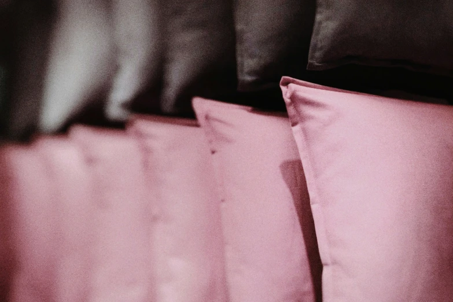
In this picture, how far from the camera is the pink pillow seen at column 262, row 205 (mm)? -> 1002 mm
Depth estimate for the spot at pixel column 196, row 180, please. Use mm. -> 1068 mm
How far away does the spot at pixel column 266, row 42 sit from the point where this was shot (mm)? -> 1032 mm
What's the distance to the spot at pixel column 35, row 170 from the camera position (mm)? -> 1033 mm
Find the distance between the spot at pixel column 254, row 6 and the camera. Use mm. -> 1027 mm
